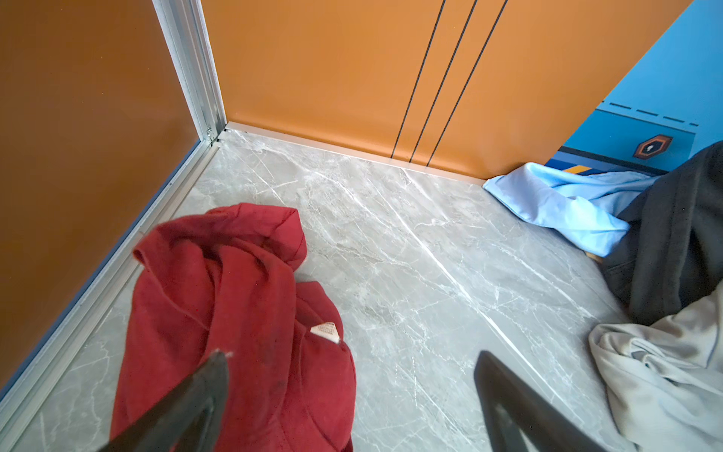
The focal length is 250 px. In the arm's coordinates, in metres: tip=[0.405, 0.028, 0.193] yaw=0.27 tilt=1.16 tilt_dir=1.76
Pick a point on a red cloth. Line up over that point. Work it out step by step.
Red cloth: pixel (219, 295)
Where the gripper would land: (325, 405)
Error right in the image ≈ -0.076 m
Error up in the image ≈ 0.052 m
Image right, in the arm's axes = (cos(yaw), sin(yaw)) = (cos(0.27), sin(0.27)) = (0.964, 0.267)
Image up, in the arm's axes = (-sin(yaw), cos(yaw)) = (-0.267, 0.964)
Move = error right * image right + error up * image up = -0.076 * (0.964, 0.267) + 0.052 * (-0.267, 0.964) = (-0.087, 0.030) m
New position = tip + move = (0.405, 0.028) + (-0.087, 0.030) = (0.318, 0.058) m
Length of the move = sqrt((-0.087)^2 + 0.030^2) = 0.092 m
Already lined up (within 0.02 m)? 0.092 >= 0.02, so no
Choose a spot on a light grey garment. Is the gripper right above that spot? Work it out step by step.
Light grey garment: pixel (649, 397)
Where the gripper would land: (325, 405)
Error right in the image ≈ 0.334 m
Error up in the image ≈ 0.010 m
Image right, in the arm's axes = (cos(yaw), sin(yaw)) = (cos(0.27), sin(0.27)) = (0.964, 0.267)
Image up, in the arm's axes = (-sin(yaw), cos(yaw)) = (-0.267, 0.964)
Move = error right * image right + error up * image up = 0.334 * (0.964, 0.267) + 0.010 * (-0.267, 0.964) = (0.319, 0.099) m
New position = tip + move = (0.405, 0.028) + (0.319, 0.099) = (0.724, 0.127) m
Length of the move = sqrt(0.319^2 + 0.099^2) = 0.334 m
Lined up (within 0.02 m)? 0.334 >= 0.02, so no
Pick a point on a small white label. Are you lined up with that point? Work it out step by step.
Small white label: pixel (325, 330)
Where the gripper would land: (325, 405)
Error right in the image ≈ -0.001 m
Error up in the image ≈ 0.051 m
Image right, in the arm's axes = (cos(yaw), sin(yaw)) = (cos(0.27), sin(0.27)) = (0.964, 0.267)
Image up, in the arm's axes = (-sin(yaw), cos(yaw)) = (-0.267, 0.964)
Move = error right * image right + error up * image up = -0.001 * (0.964, 0.267) + 0.051 * (-0.267, 0.964) = (-0.015, 0.049) m
New position = tip + move = (0.405, 0.028) + (-0.015, 0.049) = (0.390, 0.077) m
Length of the move = sqrt((-0.015)^2 + 0.049^2) = 0.051 m
Lined up (within 0.02 m)? 0.051 >= 0.02, so no
